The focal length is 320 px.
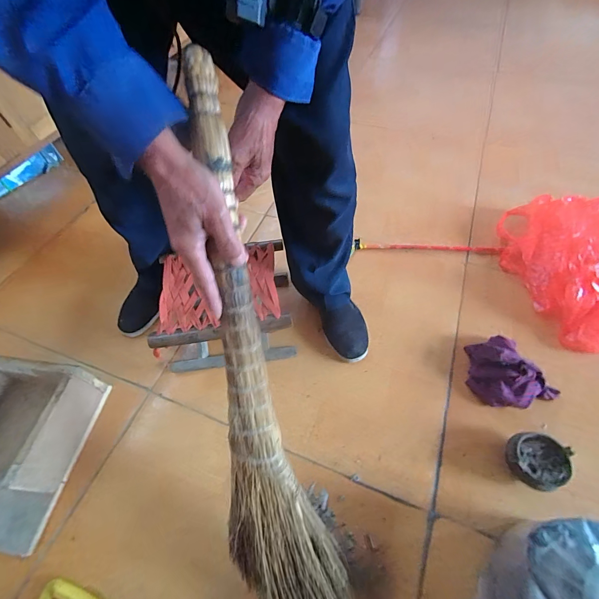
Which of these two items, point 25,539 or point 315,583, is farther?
point 25,539

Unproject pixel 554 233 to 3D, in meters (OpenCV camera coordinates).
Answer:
(0.682, -0.175, 0.851)

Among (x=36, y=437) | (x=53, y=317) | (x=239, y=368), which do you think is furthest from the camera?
(x=53, y=317)

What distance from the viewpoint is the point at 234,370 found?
365mm

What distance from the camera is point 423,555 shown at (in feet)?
1.726

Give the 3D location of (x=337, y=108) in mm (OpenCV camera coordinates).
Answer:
(48, -242, 403)

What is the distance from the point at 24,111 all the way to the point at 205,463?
1091 mm

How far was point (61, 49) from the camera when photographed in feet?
0.790

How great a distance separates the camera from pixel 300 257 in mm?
642

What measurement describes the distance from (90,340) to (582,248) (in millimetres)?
1235

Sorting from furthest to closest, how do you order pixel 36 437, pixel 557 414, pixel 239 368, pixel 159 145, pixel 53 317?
pixel 53 317
pixel 557 414
pixel 36 437
pixel 239 368
pixel 159 145

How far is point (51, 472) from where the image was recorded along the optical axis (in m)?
0.568

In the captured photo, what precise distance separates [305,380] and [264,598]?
36.2cm

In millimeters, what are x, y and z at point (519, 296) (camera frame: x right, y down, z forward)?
(557, -8, 805)

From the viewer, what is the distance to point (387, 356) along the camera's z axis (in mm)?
736

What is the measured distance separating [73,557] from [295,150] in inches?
30.08

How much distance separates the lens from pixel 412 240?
946 millimetres

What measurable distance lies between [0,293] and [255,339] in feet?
3.302

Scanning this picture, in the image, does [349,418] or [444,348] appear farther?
[444,348]

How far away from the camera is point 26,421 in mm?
672

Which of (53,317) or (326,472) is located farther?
(53,317)

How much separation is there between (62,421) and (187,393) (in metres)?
0.226

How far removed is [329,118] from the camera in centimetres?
40.3
